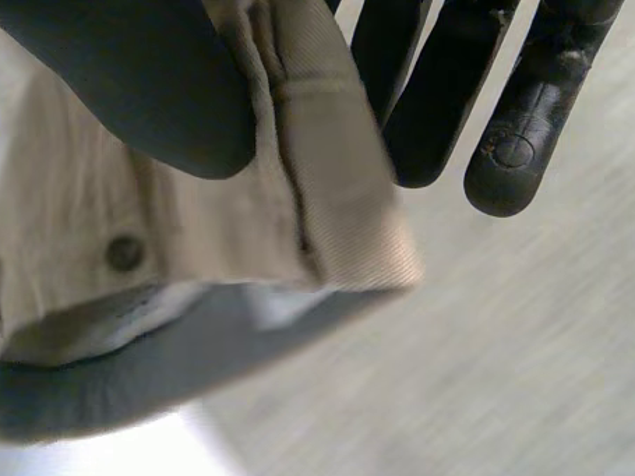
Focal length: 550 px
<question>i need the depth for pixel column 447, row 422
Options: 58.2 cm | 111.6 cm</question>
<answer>58.2 cm</answer>
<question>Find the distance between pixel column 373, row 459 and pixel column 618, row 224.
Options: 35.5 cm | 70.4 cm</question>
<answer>35.5 cm</answer>
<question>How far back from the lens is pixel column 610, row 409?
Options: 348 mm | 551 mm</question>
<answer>551 mm</answer>
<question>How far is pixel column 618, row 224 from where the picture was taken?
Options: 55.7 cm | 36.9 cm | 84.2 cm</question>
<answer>55.7 cm</answer>
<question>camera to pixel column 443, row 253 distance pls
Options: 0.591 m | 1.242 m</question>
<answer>0.591 m</answer>
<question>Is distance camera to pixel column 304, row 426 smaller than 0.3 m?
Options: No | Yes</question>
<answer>No</answer>
